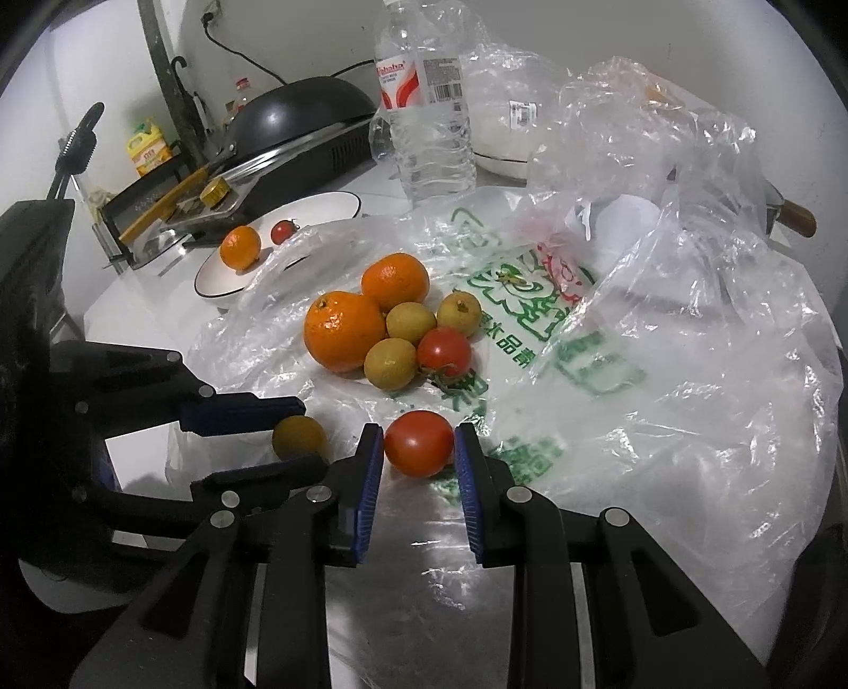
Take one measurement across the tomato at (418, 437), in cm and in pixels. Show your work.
Actual span ≈ 2.6 cm
Endpoints: (418, 410), (418, 478)
Span in the image = 478 - 410 = 68 px
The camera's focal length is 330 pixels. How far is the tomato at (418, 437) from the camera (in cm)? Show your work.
Depth = focal length × actual span / span in the image = 330 × 2.6 / 68 = 12.6 cm
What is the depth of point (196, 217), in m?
0.337
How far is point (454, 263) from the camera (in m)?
0.212
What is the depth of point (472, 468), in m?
0.091
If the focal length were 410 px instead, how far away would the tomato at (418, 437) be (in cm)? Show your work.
Depth = focal length × actual span / span in the image = 410 × 2.6 / 68 = 15.7 cm
